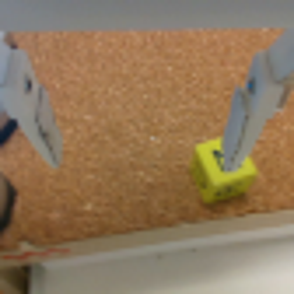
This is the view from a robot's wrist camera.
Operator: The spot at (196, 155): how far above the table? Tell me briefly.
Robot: Its height is 2.7 cm.
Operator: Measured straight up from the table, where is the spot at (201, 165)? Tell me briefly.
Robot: Its height is 2.6 cm.
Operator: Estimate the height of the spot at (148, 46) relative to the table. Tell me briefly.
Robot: It's 0.0 cm up.
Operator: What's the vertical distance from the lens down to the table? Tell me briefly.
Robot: The camera is at 26.4 cm.
